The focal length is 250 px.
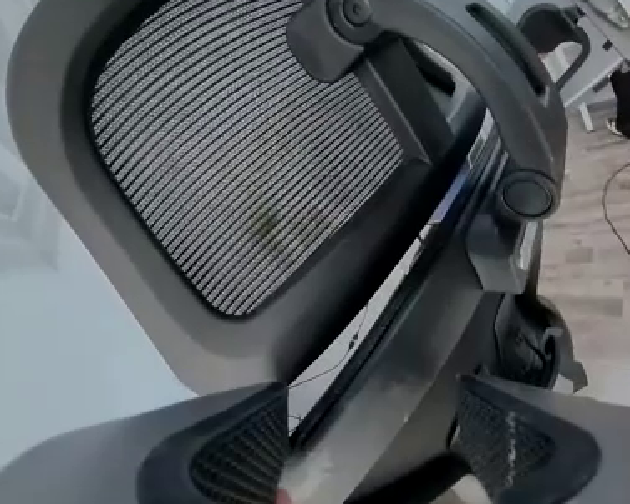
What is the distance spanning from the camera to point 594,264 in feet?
2.21

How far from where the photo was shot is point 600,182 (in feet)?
2.68

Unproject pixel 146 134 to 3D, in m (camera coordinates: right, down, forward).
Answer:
(-0.078, -0.052, 0.103)

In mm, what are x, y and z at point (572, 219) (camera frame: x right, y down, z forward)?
(1303, -171, 871)

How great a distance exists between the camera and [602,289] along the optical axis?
1.959ft

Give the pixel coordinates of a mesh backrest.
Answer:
[234, 139]

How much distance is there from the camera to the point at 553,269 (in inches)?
32.64

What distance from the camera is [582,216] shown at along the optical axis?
0.83m

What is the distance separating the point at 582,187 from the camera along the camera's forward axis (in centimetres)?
90.8

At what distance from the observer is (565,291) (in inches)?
28.90

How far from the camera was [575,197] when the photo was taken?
0.92 metres
